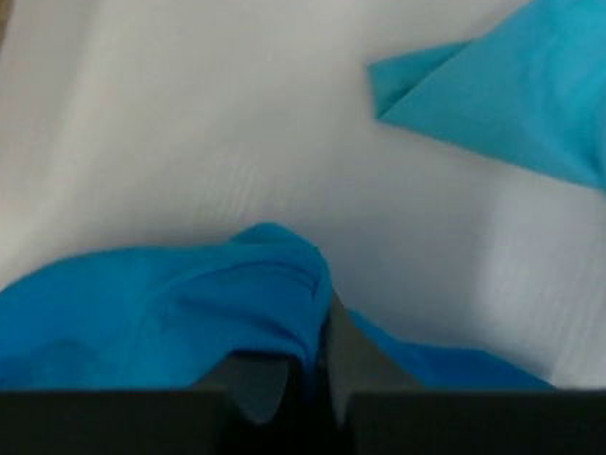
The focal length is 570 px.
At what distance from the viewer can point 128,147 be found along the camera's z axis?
0.946 feet

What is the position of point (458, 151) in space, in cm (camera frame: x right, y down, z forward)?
(6.9, -3.4, 24.9)

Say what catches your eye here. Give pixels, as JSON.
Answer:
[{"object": "t-shirt", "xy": [209, 300]}]

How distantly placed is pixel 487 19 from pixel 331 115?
8.0 cm

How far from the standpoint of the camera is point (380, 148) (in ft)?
0.845

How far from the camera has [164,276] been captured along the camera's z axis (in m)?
0.257

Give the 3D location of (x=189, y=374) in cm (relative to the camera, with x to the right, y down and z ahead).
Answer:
(-4.4, 5.7, 22.0)

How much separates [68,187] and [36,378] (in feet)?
0.332

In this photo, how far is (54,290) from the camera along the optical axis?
0.287 meters

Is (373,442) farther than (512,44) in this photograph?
No

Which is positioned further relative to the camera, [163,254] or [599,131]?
[163,254]

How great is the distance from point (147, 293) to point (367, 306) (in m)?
0.102

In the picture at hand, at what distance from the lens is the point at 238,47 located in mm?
270

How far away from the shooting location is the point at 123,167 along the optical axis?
29.0 cm

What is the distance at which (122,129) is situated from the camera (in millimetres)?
288

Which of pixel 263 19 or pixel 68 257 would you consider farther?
pixel 68 257

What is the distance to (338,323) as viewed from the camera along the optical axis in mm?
111
